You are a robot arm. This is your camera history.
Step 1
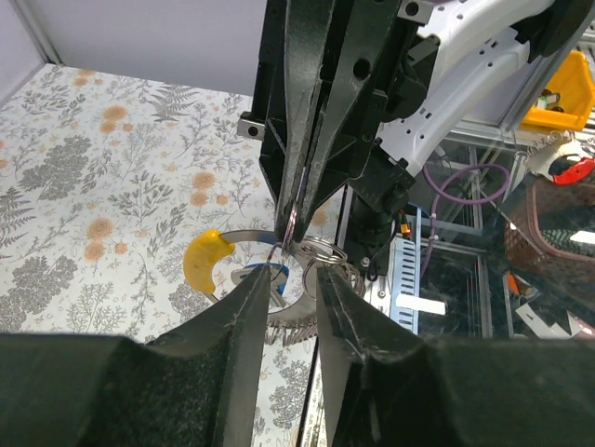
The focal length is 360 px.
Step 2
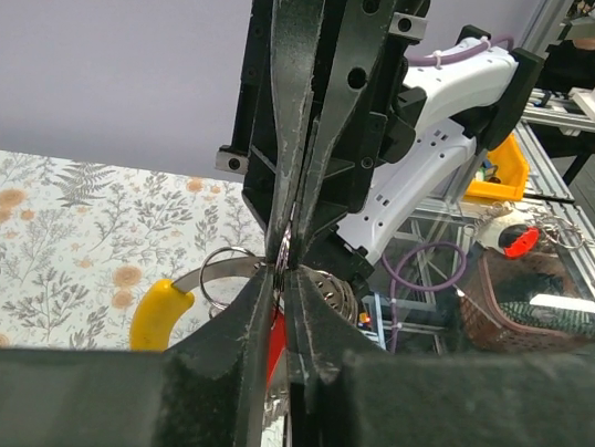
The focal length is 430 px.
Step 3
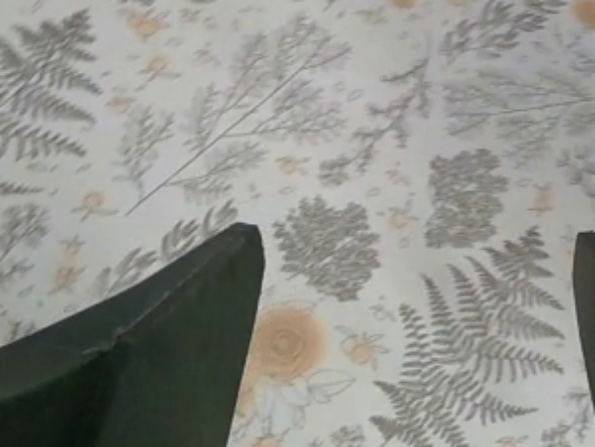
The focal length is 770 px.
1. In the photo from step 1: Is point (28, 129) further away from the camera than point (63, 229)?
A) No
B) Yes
B)
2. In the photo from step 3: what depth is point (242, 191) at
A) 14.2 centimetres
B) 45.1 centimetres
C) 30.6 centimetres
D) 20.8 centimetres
B)
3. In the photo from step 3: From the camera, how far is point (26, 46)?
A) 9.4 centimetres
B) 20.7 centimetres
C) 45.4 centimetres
C)
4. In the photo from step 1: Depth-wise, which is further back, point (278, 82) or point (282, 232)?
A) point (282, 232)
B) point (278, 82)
B)
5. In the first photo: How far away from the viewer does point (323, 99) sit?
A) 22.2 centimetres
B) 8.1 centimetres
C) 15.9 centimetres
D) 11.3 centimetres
C)
